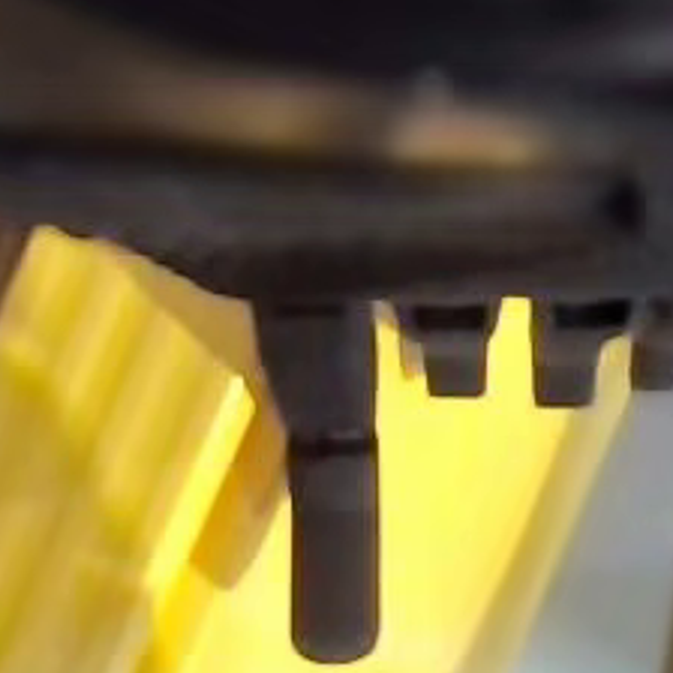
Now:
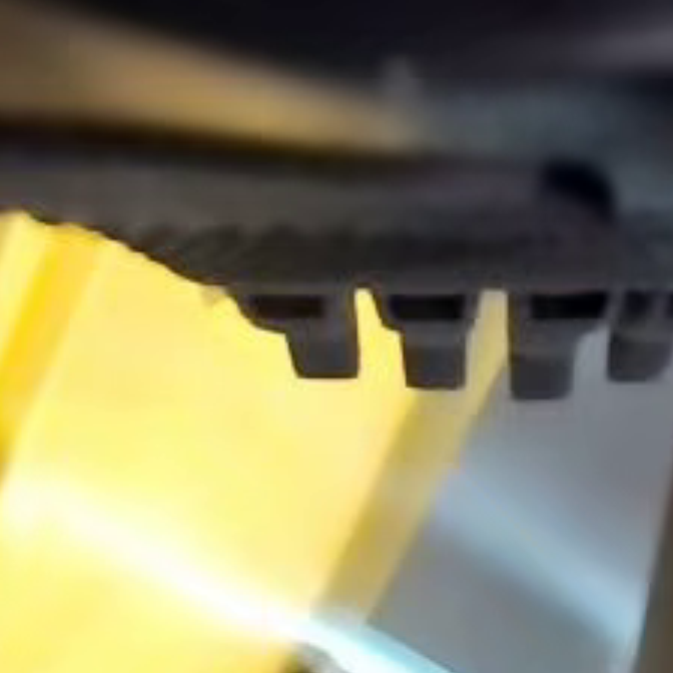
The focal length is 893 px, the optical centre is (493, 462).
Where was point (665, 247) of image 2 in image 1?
on the gripper
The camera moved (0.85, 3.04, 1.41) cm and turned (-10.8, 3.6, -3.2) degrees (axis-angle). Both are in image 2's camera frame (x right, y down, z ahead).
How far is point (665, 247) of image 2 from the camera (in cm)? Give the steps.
In image 1: it moves with the camera, so can't triangulate
Depth ≈ 6.5 cm
